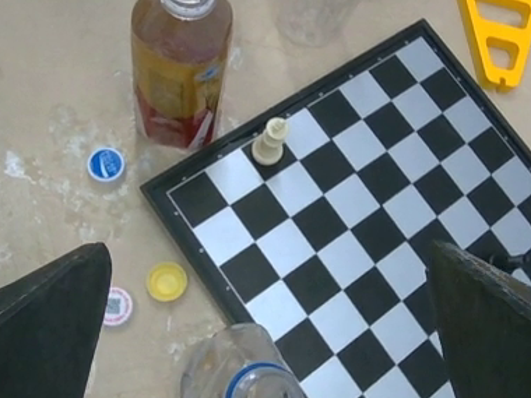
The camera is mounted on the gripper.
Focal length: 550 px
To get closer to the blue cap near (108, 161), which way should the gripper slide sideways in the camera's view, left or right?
left
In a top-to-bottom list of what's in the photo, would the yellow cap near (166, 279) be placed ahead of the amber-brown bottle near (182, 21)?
no
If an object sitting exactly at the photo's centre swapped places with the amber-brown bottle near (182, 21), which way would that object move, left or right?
left
